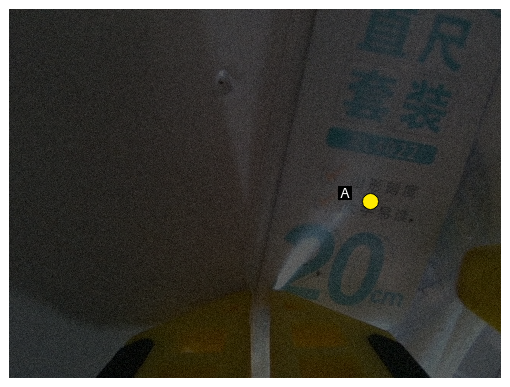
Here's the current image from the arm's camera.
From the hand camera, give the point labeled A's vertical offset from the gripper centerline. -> up 3.4 cm
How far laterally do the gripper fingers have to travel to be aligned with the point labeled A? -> right 3.0 cm
